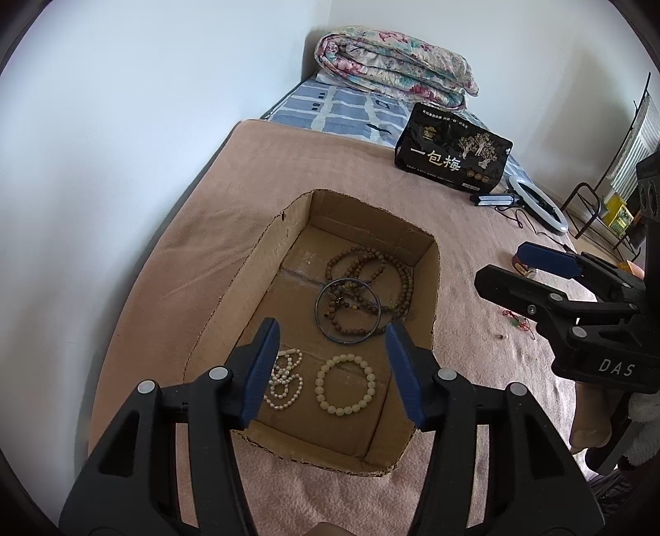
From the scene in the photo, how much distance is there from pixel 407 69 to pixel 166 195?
105.4 centimetres

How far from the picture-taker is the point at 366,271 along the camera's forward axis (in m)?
0.303

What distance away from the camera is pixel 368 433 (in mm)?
194

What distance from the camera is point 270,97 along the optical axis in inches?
24.51

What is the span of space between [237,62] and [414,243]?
470mm

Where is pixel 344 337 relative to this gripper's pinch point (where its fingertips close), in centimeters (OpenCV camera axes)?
(1.4, 4.4, 12.1)

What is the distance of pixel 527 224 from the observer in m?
0.491

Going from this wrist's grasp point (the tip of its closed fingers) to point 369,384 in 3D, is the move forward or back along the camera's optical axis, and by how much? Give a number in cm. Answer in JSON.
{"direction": "forward", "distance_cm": 8.9}

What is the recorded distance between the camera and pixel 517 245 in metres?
0.425

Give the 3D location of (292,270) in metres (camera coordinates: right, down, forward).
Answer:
(-0.043, 0.011, 0.286)

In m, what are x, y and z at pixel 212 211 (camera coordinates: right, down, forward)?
(-0.167, -0.068, 0.328)

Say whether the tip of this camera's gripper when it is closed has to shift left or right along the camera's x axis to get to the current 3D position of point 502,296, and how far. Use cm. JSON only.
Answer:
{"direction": "right", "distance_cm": 9.0}

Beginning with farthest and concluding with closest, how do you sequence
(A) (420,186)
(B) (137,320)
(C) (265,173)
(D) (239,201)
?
(A) (420,186) > (C) (265,173) > (D) (239,201) > (B) (137,320)

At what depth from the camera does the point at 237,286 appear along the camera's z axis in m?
0.209

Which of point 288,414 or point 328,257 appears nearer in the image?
point 288,414

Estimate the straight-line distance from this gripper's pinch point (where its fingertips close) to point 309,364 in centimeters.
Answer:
11.8

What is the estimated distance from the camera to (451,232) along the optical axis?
398 mm

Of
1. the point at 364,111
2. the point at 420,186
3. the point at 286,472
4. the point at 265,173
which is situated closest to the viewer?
the point at 286,472

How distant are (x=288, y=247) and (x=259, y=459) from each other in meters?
0.233

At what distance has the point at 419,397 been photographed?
2.65 inches

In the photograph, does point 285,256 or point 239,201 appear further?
point 239,201

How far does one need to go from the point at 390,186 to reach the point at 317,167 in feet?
0.451

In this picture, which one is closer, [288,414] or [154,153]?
[288,414]

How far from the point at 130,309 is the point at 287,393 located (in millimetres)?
196

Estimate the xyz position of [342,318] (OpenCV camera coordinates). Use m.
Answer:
(0.013, 0.061, 0.264)

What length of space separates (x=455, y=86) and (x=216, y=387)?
4.128 feet

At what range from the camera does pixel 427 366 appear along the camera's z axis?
80 millimetres
